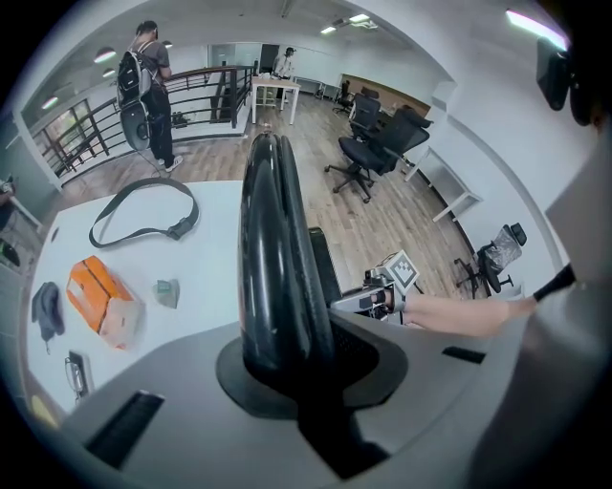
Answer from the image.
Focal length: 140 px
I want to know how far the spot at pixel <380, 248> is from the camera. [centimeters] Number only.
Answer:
131.3
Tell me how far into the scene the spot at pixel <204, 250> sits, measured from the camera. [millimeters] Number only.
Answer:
214
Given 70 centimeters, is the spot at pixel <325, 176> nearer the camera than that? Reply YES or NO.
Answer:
NO
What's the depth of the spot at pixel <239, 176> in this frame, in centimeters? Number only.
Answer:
137.8
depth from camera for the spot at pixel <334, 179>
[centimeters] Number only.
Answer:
167.5
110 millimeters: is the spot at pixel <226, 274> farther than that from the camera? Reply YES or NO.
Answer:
YES
